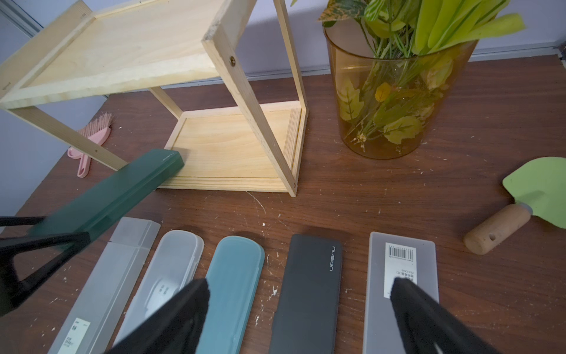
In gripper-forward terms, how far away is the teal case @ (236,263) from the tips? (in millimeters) 141 mm
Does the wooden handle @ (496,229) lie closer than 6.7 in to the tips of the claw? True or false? false
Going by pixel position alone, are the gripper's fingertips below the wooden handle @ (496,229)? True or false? true
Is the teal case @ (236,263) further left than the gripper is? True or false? true
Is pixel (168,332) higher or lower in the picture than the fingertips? lower
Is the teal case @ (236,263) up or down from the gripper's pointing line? down
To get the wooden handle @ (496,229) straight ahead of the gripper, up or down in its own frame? down
